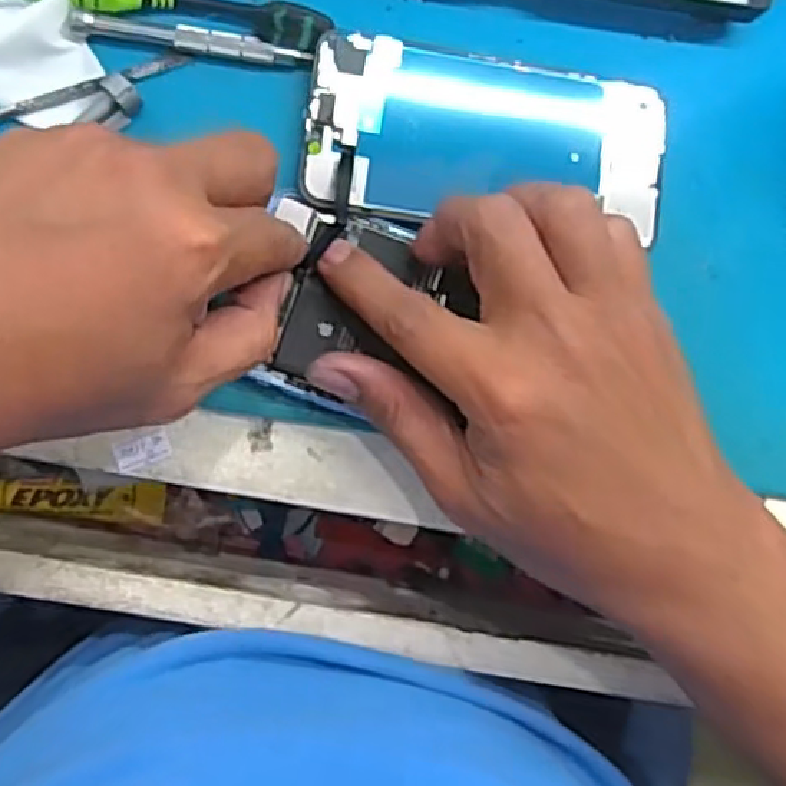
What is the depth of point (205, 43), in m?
0.348
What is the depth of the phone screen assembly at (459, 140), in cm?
35.3
